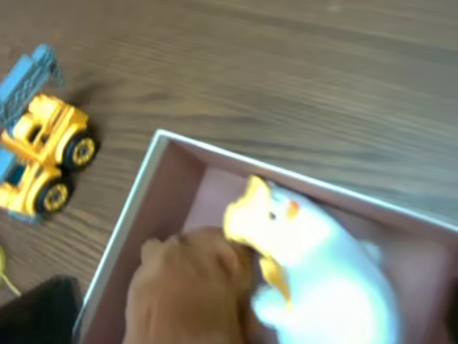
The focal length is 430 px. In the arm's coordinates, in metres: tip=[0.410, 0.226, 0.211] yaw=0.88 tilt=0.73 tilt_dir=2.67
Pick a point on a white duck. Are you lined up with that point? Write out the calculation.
White duck: pixel (327, 302)
Spot straight below the gripper: (309, 281)
Gap right in the picture ≈ 0.010 m
Gap up in the picture ≈ -0.010 m
Picture right, in the arm's axes = (cos(yaw), sin(yaw)) = (cos(0.88), sin(0.88)) = (0.637, 0.771)
Picture up, in the arm's axes = (-sin(yaw), cos(yaw)) = (-0.771, 0.637)
Move = gap right * picture right + gap up * picture up = 0.010 * (0.637, 0.771) + (-0.010) * (-0.771, 0.637) = (0.014, 0.001) m
Goal = tip + move = (0.410, 0.226) + (0.014, 0.001) = (0.424, 0.227) m
Length of the move = sqrt(0.014^2 + 0.001^2) = 0.014 m
Lined up (within 0.02 m)? 0.014 < 0.02, so yes
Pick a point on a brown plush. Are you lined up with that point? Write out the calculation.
Brown plush: pixel (188, 315)
Spot straight below the gripper: (309, 281)
Gap right in the picture ≈ -0.066 m
Gap up in the picture ≈ -0.018 m
Picture right, in the arm's axes = (cos(yaw), sin(yaw)) = (cos(0.88), sin(0.88)) = (0.637, 0.771)
Picture up, in the arm's axes = (-sin(yaw), cos(yaw)) = (-0.771, 0.637)
Move = gap right * picture right + gap up * picture up = -0.066 * (0.637, 0.771) + (-0.018) * (-0.771, 0.637) = (-0.028, -0.062) m
Goal = tip + move = (0.410, 0.226) + (-0.028, -0.062) = (0.382, 0.164) m
Length of the move = sqrt((-0.028)^2 + (-0.062)^2) = 0.068 m
Lined up (within 0.02 m)? 0.068 >= 0.02, so no
